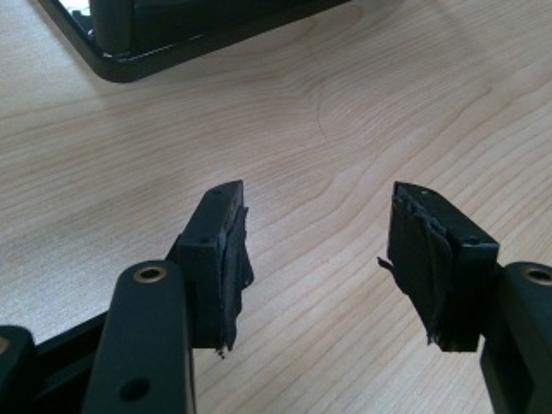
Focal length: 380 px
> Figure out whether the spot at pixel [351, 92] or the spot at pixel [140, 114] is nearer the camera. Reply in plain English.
The spot at pixel [140, 114] is the nearer one.
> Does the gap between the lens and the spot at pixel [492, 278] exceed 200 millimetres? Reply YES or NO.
NO.
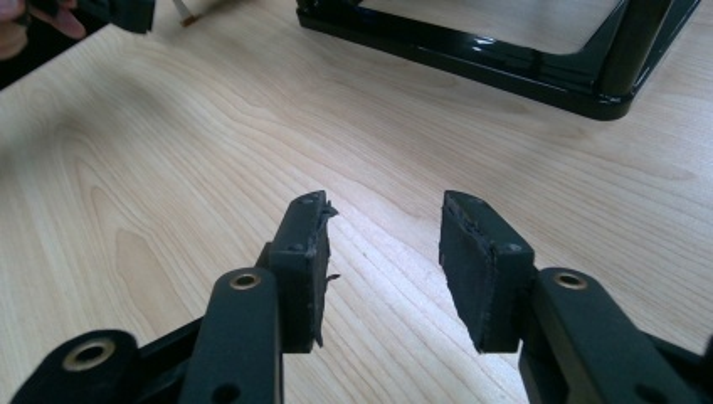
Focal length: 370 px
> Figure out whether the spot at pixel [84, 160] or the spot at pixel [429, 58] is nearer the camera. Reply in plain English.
The spot at pixel [429, 58] is the nearer one.
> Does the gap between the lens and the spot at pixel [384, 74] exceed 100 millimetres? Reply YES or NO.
YES.
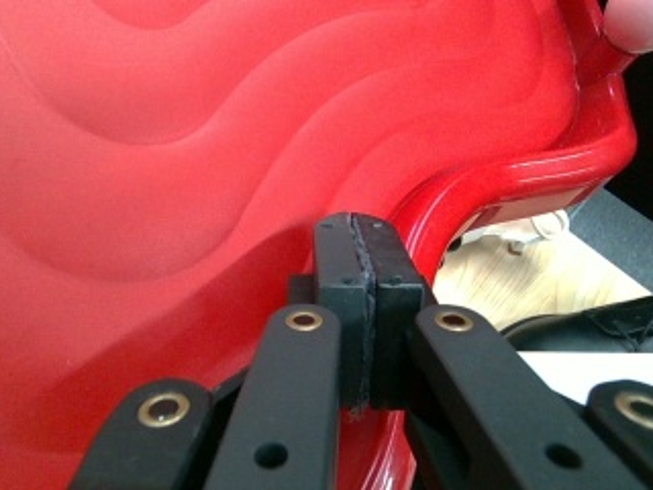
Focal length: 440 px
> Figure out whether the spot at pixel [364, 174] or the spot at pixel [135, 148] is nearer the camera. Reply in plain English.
The spot at pixel [135, 148] is the nearer one.
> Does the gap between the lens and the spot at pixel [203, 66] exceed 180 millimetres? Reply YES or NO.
NO.
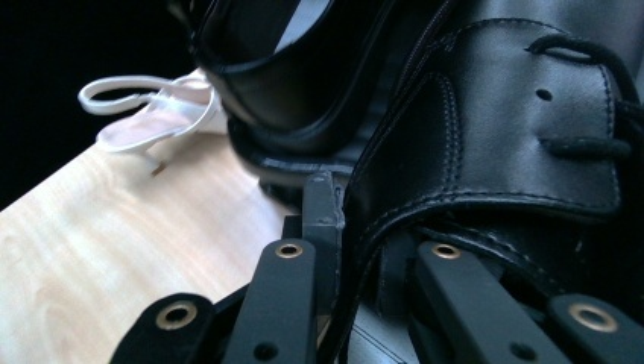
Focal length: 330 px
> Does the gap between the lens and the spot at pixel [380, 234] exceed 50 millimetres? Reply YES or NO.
YES.
